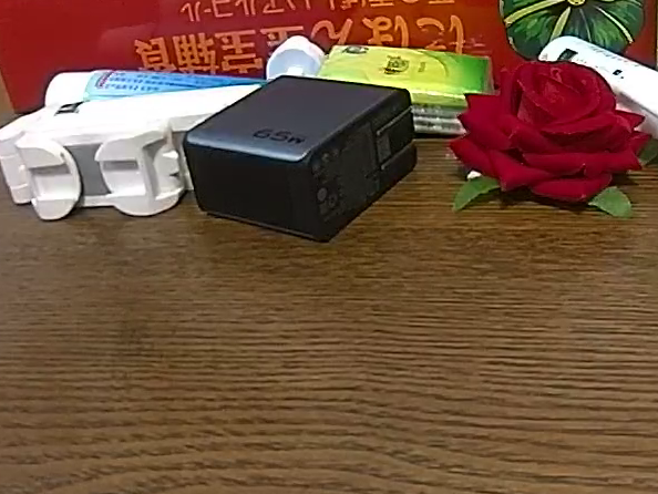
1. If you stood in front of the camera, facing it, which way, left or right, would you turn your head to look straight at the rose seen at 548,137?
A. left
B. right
A.
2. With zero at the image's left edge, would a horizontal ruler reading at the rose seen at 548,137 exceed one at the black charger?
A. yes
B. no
A.
